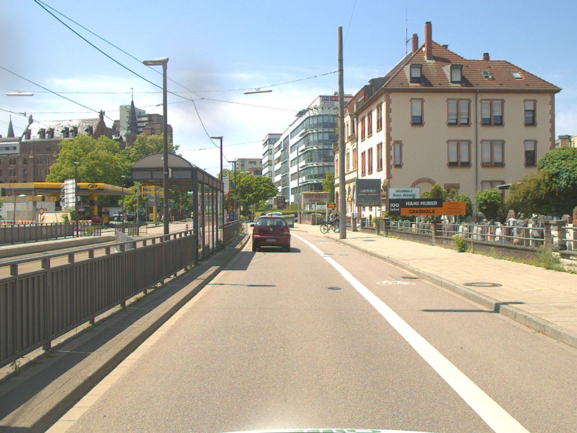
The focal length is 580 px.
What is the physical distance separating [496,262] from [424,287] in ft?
15.9

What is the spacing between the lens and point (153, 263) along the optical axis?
426 inches

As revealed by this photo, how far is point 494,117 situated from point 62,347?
5176 cm

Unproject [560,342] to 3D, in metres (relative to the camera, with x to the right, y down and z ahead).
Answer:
(3.43, 1.52, 7.27)

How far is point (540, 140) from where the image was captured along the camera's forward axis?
1959 inches

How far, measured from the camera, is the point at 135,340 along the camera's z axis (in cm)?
688

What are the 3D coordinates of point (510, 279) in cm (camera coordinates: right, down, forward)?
(497, 133, 1290)

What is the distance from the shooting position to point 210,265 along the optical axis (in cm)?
1668

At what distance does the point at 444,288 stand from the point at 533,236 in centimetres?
765

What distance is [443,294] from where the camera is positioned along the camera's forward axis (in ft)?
37.9

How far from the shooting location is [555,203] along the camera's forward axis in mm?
35395

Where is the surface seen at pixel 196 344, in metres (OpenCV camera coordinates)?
(-1.08, 1.44, 6.90)

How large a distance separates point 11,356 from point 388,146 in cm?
4530

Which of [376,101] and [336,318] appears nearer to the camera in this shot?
[336,318]

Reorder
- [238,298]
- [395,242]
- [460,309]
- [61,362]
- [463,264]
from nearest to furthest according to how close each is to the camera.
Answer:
[61,362] < [460,309] < [238,298] < [463,264] < [395,242]

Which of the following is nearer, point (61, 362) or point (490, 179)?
point (61, 362)

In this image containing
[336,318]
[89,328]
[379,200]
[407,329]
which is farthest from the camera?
[379,200]

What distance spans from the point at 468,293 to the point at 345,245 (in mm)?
18807

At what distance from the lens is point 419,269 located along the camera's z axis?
15.8 meters

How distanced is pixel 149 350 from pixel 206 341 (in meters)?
0.72

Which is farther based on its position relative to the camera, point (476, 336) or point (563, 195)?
point (563, 195)

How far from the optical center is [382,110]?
4963cm

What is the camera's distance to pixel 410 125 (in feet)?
160
